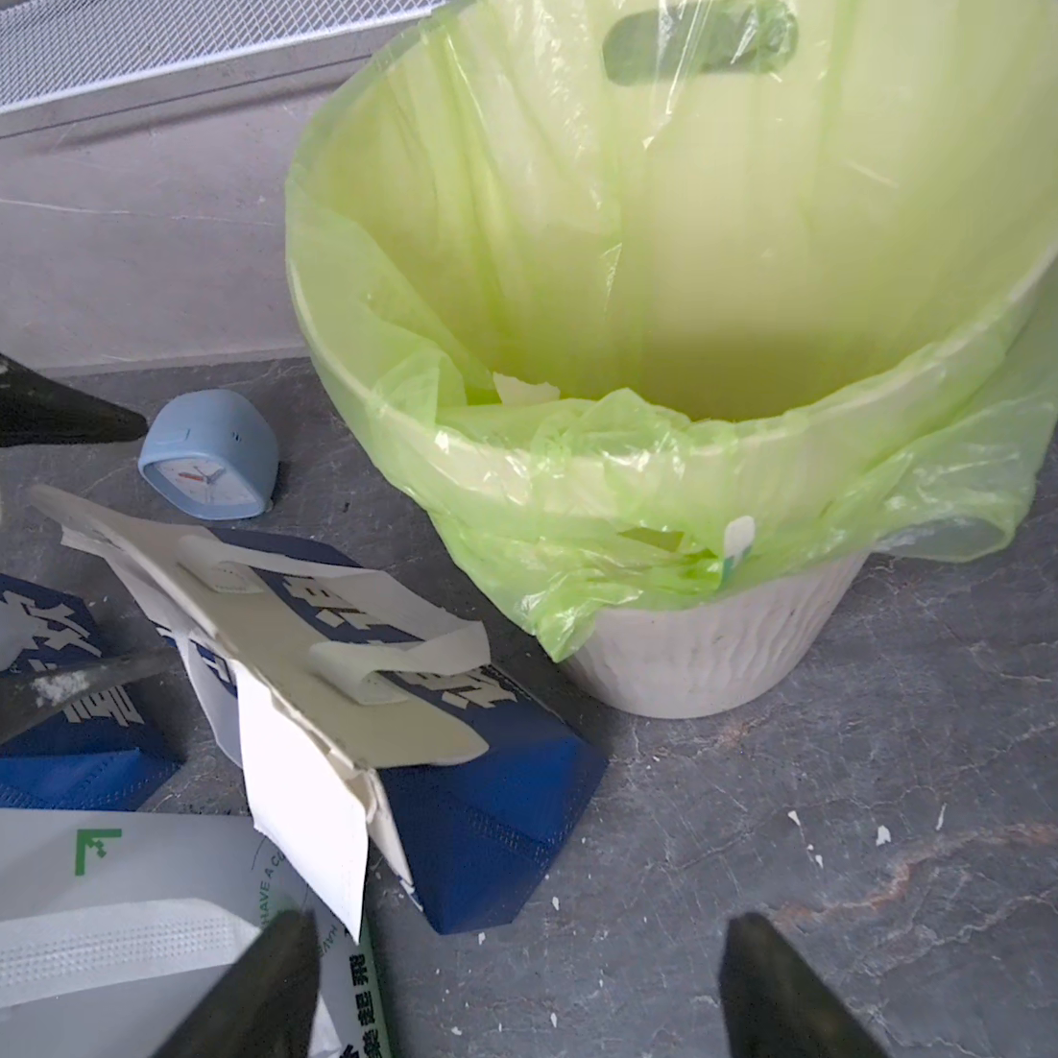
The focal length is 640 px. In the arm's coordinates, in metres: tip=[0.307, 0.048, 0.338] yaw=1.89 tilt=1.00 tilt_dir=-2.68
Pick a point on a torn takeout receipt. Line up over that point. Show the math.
Torn takeout receipt: at (307, 716)
Where the gripper would land: (649, 959)
Error right in the picture ≈ -0.090 m
Error up in the picture ≈ 0.060 m
Picture right, in the arm's axes = (cos(yaw), sin(yaw)) = (cos(1.89), sin(1.89)) = (-0.314, 0.949)
Picture up, in the arm's axes = (-sin(yaw), cos(yaw)) = (-0.949, -0.314)
Move = error right · picture right + error up · picture up = -0.090 · (-0.314, 0.949) + 0.060 · (-0.949, -0.314) = (-0.029, -0.104) m
New position = tip + move = (0.307, 0.048) + (-0.029, -0.104) = (0.278, -0.056) m
Distance to move = √((-0.029)² + (-0.104)²) = 0.108 m
Lined up before the move (within 0.02 m)? 0.108 ≥ 0.02, so no
